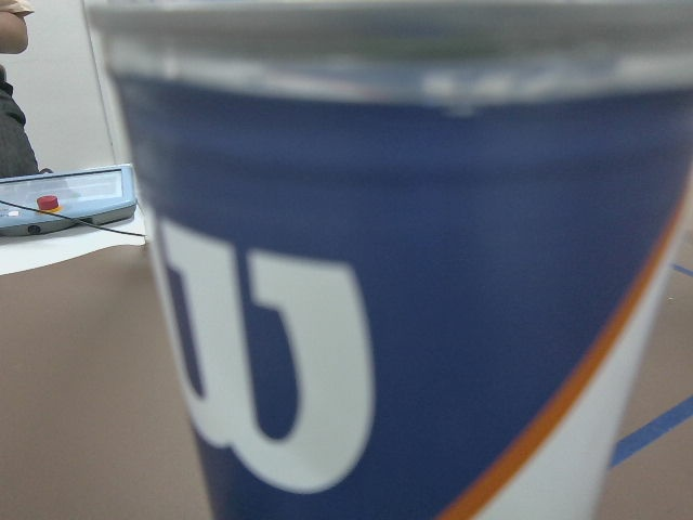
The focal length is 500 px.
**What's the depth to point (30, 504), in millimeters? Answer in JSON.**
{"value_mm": 252}

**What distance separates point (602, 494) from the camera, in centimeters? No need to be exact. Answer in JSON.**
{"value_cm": 26}

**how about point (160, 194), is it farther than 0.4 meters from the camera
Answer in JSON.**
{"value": false}

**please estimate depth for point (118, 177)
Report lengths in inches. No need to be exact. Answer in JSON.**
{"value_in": 37}

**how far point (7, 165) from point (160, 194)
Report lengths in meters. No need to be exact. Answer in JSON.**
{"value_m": 1.11}

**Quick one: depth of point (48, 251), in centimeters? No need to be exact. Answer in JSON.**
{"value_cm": 72}

